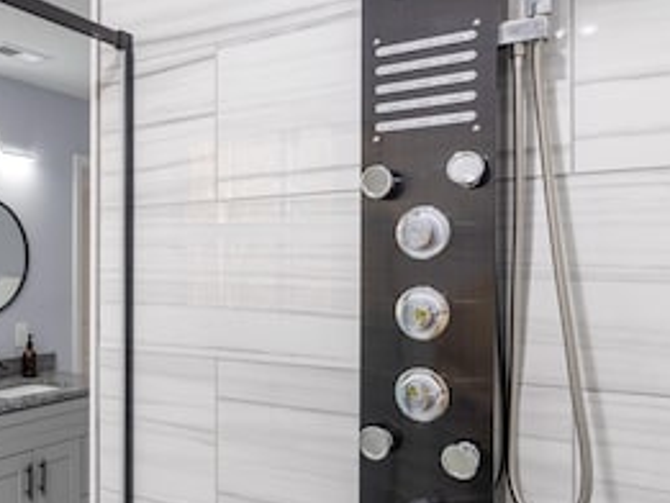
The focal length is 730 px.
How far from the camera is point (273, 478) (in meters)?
1.39

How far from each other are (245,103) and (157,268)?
1.31 ft

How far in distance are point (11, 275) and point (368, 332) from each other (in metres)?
1.15

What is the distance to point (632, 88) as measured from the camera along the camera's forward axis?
1.13 meters

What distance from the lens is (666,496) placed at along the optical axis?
111 cm

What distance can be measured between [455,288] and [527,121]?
0.27 metres

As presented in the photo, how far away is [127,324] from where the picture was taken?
155 centimetres

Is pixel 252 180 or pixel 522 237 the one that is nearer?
pixel 522 237

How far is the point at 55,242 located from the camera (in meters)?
2.00

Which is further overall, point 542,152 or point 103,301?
point 103,301

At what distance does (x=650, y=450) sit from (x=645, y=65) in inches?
21.0

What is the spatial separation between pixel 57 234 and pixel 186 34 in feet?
2.67

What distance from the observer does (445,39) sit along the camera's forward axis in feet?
3.85

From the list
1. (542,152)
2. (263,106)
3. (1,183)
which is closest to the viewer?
(542,152)

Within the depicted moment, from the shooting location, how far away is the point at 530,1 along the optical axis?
1101 millimetres

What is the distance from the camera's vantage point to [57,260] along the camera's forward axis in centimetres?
197

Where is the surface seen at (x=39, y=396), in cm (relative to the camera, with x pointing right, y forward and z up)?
(-88, 205, -43)

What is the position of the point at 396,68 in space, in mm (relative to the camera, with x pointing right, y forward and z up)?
(89, 1211, 295)

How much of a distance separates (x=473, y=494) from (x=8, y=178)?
1376 millimetres

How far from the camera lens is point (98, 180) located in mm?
1578

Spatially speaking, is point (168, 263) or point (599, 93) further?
point (168, 263)

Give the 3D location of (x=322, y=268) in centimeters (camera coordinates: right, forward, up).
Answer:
(-3, 135, -3)

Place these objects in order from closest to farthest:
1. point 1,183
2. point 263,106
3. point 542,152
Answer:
1. point 542,152
2. point 263,106
3. point 1,183
